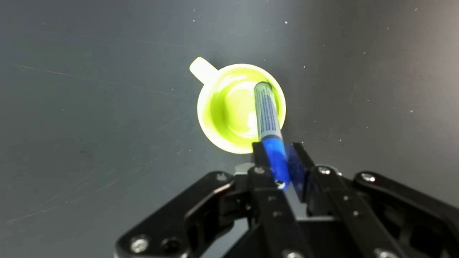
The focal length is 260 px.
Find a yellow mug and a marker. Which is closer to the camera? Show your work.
Yellow mug: at (227, 115), depth ~ 34.8 cm
Marker: at (270, 136), depth ~ 18.7 cm
Depths: 18.7 < 34.8
Answer: marker
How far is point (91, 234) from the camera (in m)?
0.414
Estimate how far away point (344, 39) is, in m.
0.317
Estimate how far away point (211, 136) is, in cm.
26.3
